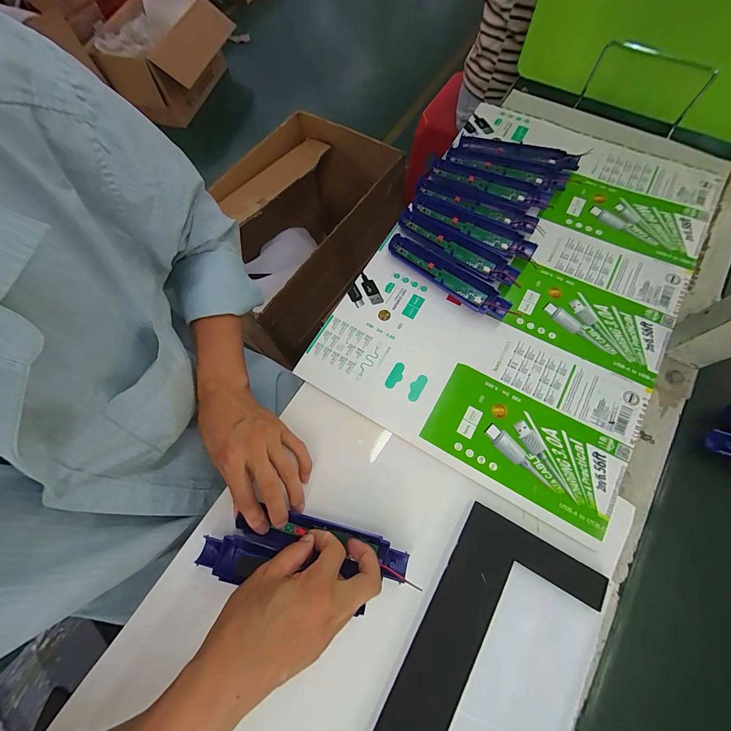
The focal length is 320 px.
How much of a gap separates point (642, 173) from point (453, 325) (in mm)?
391

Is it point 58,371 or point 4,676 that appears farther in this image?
point 4,676

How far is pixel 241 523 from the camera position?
320mm

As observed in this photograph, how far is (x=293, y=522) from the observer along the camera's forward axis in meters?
0.324

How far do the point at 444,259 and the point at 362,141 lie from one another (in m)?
0.656

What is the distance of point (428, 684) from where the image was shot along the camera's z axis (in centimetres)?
28.4

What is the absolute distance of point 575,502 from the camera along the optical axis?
1.069 feet

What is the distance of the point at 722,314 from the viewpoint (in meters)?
0.319

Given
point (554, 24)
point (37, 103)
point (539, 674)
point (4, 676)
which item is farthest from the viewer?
point (4, 676)

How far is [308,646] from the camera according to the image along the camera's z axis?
9.24 inches

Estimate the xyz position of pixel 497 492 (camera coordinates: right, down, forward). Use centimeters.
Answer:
(13.9, 13.3, 33.3)

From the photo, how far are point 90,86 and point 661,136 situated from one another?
735mm

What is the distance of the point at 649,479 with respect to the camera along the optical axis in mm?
338

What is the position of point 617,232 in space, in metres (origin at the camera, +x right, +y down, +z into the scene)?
(0.350, -0.185, 0.440)

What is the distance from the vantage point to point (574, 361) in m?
0.377

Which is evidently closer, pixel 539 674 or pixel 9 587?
pixel 9 587

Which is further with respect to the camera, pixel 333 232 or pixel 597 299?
pixel 333 232

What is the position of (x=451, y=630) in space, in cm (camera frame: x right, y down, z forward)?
(8.1, 24.8, 29.6)

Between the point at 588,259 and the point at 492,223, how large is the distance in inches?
5.38

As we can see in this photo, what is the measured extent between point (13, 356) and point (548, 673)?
1.471 feet

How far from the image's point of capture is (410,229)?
438mm

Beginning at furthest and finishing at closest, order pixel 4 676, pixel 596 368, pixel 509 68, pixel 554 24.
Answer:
pixel 4 676 > pixel 509 68 > pixel 554 24 > pixel 596 368

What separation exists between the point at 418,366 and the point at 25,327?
323 mm
